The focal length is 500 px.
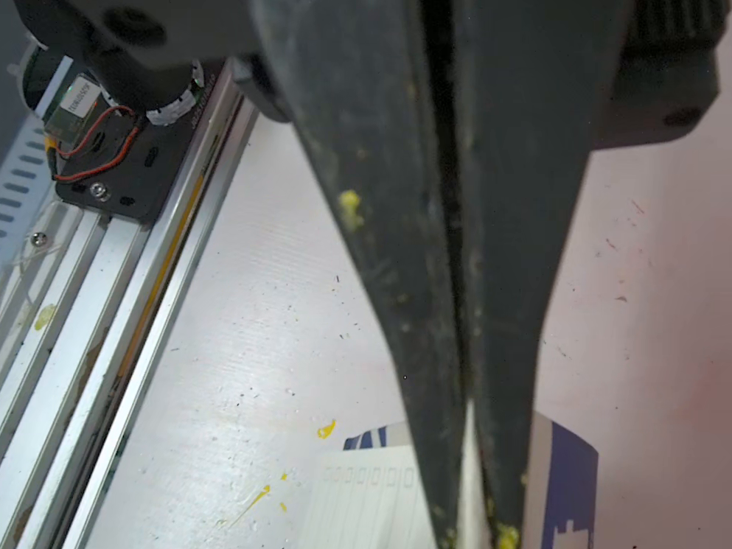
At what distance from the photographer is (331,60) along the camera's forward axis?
0.069m

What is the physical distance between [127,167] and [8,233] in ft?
0.302

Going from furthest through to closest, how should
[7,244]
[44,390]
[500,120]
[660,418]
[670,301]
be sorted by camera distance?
[7,244] → [44,390] → [670,301] → [660,418] → [500,120]

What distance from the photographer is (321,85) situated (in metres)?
0.070

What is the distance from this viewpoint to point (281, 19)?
0.230 ft

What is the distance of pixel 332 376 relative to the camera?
338 millimetres

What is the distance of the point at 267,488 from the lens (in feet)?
1.043

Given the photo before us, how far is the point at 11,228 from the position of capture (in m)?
0.400

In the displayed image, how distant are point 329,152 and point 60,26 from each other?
0.328 metres

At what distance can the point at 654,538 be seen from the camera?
275mm

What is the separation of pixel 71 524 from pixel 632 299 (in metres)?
0.392

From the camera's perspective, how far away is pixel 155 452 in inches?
13.19

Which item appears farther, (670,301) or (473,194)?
(670,301)

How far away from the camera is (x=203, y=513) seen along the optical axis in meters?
0.318

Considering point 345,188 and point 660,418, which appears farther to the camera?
point 660,418

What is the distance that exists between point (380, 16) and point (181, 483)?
1.059 feet

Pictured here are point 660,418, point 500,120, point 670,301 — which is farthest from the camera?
point 670,301

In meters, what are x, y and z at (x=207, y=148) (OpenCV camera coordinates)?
(-0.113, -0.085, 0.412)

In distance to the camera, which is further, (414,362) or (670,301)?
(670,301)

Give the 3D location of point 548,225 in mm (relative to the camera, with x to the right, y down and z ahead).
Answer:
(26, -6, 66)

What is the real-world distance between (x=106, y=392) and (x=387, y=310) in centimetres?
33.4

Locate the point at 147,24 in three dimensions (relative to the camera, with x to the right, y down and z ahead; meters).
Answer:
(-0.031, -0.034, 0.085)

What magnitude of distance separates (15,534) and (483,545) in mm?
357
